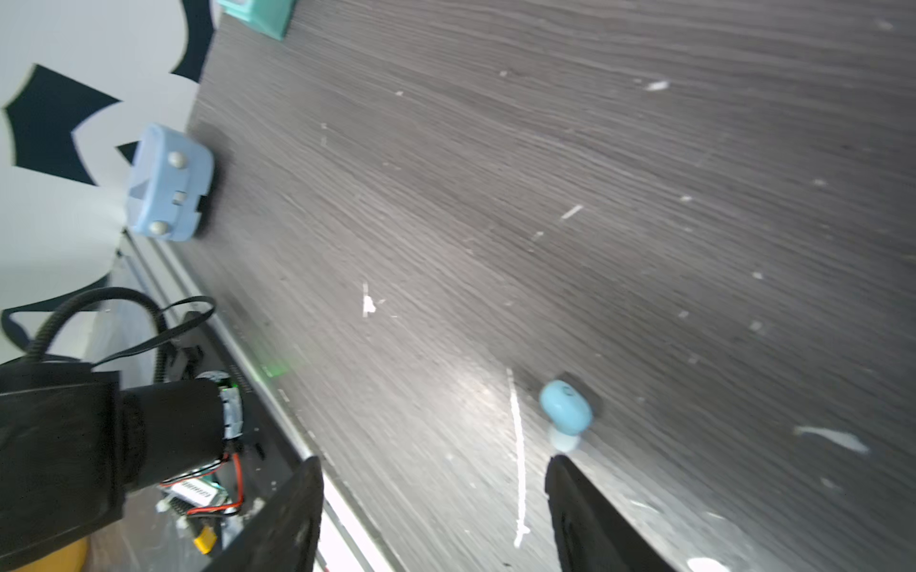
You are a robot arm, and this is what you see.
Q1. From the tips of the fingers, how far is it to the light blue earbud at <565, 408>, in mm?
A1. Around 69 mm to the light blue earbud at <565, 408>.

